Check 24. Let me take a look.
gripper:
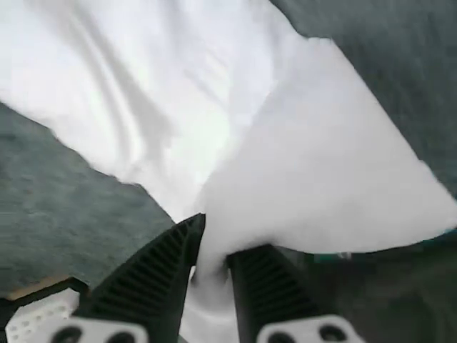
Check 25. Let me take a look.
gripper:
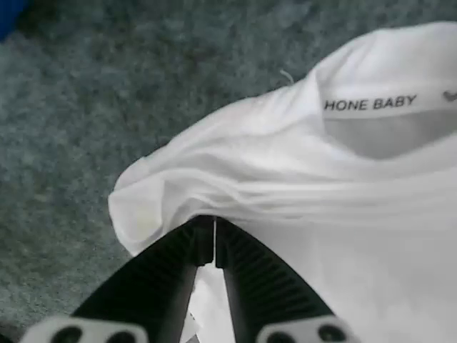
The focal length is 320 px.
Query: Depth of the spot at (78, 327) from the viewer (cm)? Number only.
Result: 7.1
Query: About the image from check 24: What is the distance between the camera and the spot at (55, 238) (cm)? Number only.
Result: 24.2
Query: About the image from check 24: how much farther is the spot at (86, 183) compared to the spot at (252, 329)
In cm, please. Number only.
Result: 14.9
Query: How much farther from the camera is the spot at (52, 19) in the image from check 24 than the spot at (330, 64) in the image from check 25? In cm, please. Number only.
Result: 9.1
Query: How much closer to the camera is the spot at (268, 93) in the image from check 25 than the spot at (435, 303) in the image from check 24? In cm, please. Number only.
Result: 13.3
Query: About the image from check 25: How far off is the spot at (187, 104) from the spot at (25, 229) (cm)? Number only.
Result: 10.7
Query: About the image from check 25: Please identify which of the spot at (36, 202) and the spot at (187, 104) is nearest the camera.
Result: spot at (187, 104)
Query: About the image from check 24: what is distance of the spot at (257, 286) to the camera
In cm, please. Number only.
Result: 9.3
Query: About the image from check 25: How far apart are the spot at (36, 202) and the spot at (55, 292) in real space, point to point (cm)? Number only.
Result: 6.9
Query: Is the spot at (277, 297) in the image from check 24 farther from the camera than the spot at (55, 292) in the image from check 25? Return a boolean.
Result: False
